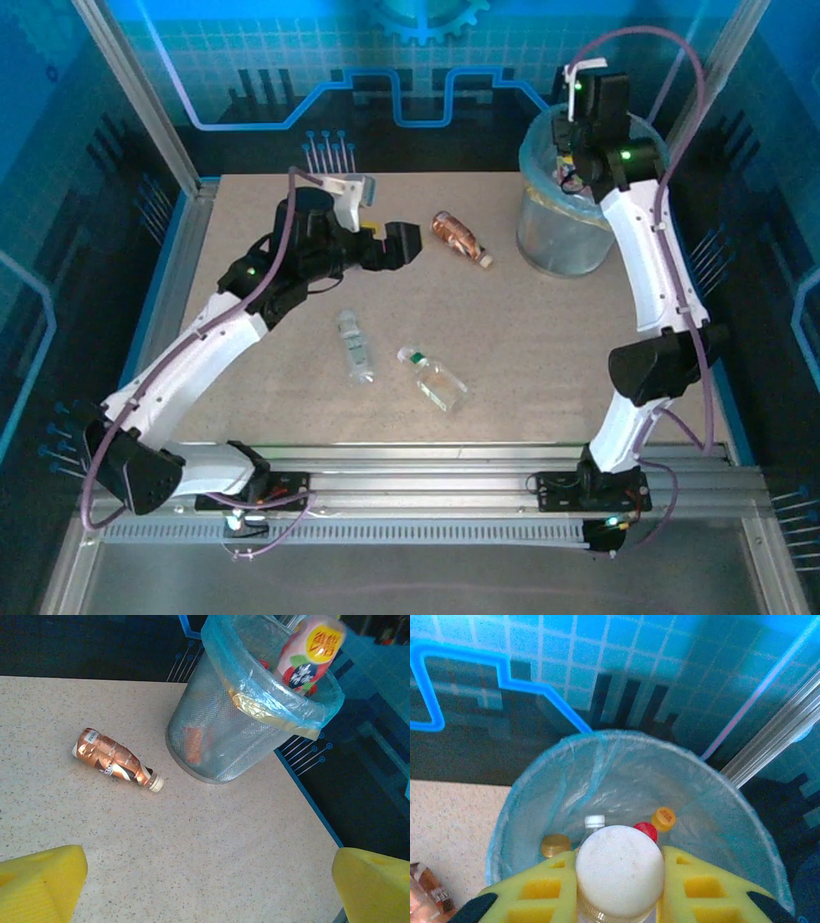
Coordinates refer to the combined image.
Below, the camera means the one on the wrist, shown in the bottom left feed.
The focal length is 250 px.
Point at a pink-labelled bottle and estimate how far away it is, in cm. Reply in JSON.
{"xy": [307, 653], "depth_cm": 31.6}
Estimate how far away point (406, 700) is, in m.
0.549
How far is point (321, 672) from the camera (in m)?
0.338
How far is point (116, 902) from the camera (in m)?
0.356
